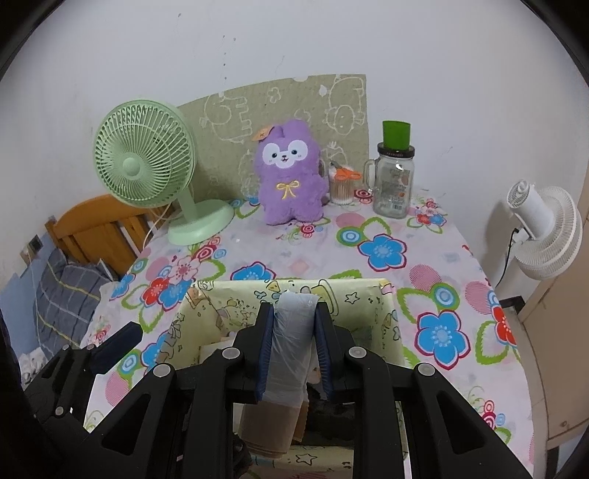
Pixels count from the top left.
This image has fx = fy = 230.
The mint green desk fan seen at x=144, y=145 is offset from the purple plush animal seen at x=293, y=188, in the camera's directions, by 23.8 cm left, 5.2 cm up and 13.7 cm back.
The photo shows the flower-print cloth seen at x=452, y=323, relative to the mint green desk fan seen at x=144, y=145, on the right.
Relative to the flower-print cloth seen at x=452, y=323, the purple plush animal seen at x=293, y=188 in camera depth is farther.
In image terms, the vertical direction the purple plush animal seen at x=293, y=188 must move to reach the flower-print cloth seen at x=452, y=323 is down.
